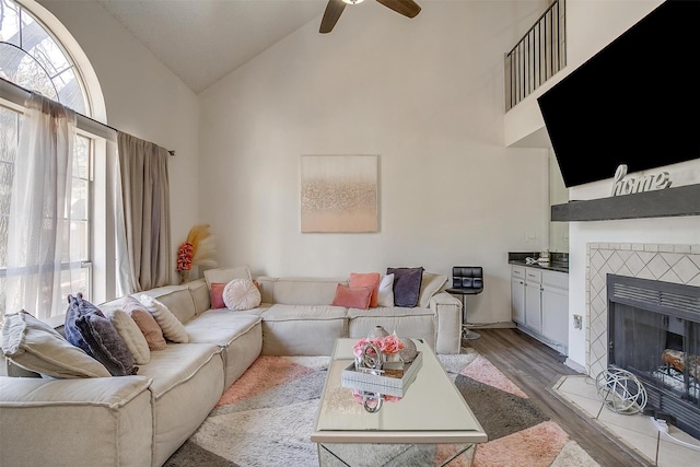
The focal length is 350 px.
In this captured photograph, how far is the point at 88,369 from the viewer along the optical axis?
1639 millimetres

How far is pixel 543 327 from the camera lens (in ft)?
12.1

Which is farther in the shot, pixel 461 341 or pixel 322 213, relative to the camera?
pixel 322 213

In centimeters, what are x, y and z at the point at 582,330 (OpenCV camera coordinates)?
(199, 83, 301)

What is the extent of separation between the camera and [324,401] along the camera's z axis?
1.73 metres

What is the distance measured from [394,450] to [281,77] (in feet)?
13.8

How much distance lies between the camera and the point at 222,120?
449 centimetres

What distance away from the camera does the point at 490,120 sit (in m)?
4.43

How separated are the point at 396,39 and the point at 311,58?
3.61ft

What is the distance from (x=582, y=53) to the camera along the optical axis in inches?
115

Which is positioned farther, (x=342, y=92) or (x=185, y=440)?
(x=342, y=92)

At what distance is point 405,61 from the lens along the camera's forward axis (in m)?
4.44

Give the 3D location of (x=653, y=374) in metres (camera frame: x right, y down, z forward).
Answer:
(2.03, 0.94, 2.36)

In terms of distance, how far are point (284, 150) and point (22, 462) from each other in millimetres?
3648

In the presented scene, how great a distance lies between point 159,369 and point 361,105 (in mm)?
3607

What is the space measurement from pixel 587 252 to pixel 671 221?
2.51 feet

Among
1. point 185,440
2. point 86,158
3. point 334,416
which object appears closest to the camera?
point 334,416

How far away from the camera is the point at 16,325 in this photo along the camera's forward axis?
1684 millimetres

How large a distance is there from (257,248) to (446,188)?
2507 mm

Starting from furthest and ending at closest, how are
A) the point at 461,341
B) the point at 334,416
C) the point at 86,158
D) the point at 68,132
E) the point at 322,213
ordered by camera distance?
the point at 322,213 > the point at 461,341 > the point at 86,158 > the point at 68,132 > the point at 334,416

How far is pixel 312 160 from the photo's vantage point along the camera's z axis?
441cm

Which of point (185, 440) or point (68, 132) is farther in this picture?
point (68, 132)

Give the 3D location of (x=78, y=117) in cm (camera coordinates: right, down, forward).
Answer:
(-195, -83, 254)
